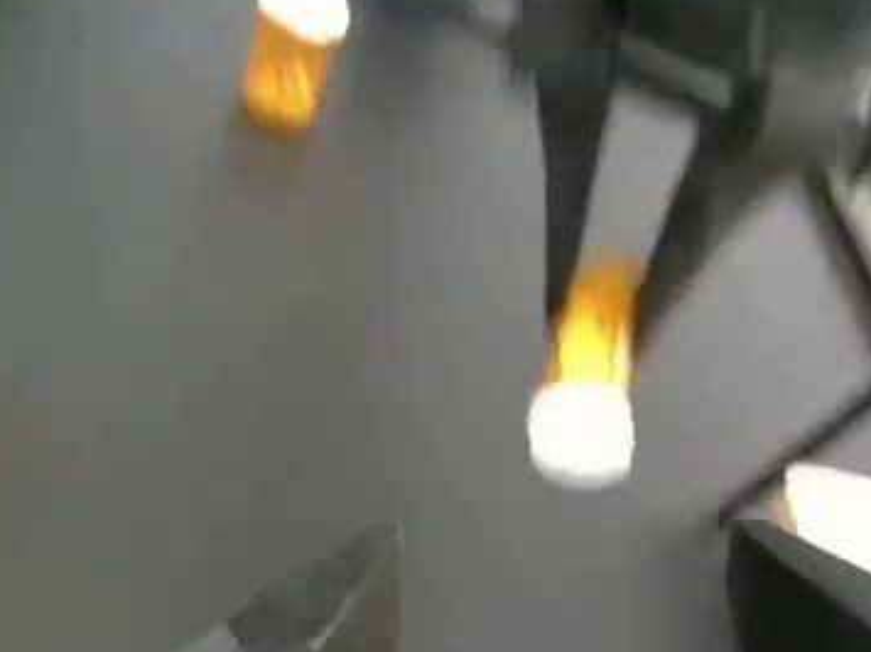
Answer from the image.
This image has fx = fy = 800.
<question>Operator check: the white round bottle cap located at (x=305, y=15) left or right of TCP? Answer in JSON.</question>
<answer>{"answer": "left"}</answer>
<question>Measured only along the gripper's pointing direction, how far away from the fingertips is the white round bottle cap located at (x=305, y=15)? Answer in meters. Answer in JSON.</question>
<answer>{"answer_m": 0.336}</answer>
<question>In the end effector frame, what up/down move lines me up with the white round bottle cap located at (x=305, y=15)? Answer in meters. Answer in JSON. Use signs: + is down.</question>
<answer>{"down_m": -0.103}</answer>
